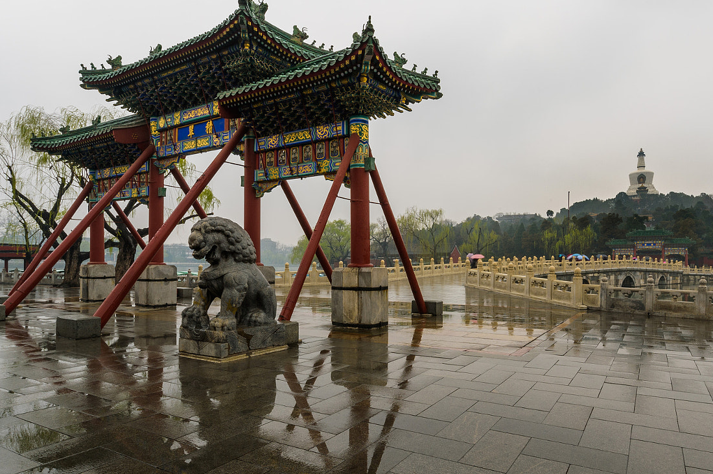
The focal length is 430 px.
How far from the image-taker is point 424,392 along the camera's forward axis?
447cm

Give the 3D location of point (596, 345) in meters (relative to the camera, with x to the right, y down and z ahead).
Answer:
(4.25, 1.92, 7.03)

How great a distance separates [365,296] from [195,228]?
363cm

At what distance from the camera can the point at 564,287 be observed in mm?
15116

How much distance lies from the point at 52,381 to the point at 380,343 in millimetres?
4307

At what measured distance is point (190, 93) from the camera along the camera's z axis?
11907mm

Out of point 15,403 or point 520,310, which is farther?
point 520,310

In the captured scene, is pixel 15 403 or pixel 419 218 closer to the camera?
pixel 15 403

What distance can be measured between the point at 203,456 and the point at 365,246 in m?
6.54

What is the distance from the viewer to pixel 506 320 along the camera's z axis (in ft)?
34.1

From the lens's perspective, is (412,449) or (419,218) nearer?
(412,449)

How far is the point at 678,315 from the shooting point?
10.4 metres

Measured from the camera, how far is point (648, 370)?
5.16 metres

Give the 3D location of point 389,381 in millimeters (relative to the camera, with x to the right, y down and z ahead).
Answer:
(399, 1690, 4909)

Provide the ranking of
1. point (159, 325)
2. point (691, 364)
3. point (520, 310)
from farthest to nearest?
point (520, 310) > point (159, 325) > point (691, 364)

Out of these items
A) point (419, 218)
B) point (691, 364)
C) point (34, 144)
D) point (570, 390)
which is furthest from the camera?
point (419, 218)

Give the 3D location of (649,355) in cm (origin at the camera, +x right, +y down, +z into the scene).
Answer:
(460, 185, 613)

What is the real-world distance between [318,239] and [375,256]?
57.6m

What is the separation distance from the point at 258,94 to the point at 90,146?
734cm

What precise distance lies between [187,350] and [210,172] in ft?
15.7

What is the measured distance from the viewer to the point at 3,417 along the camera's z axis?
403 centimetres

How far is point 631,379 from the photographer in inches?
187

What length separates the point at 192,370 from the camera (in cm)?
563
